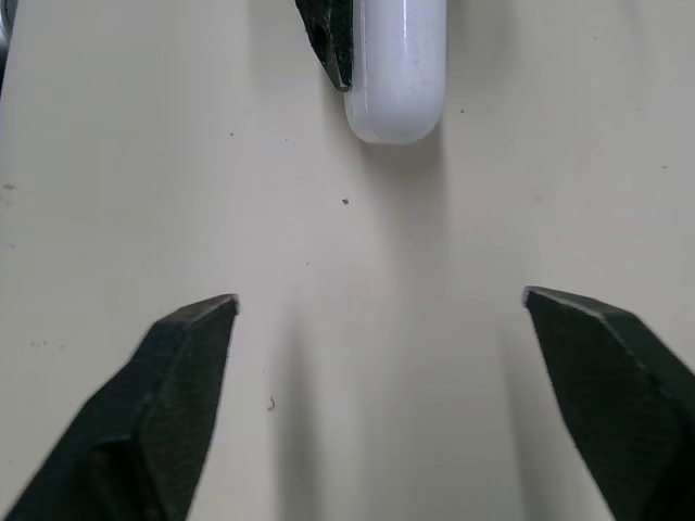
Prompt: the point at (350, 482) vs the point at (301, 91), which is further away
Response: When the point at (350, 482) and the point at (301, 91) are compared by camera distance, the farther is the point at (301, 91).

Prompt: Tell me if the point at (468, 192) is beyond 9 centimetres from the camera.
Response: Yes.

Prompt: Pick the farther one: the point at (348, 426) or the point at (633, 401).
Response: Between the point at (348, 426) and the point at (633, 401), the object deeper in the scene is the point at (348, 426).

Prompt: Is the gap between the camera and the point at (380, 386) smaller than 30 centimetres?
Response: Yes.

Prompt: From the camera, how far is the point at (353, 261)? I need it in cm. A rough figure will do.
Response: The scene depth at the point at (353, 261) is 16 centimetres.

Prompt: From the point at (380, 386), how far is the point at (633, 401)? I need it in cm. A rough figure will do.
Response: The estimated distance from the point at (633, 401) to the point at (380, 386) is 9 centimetres.

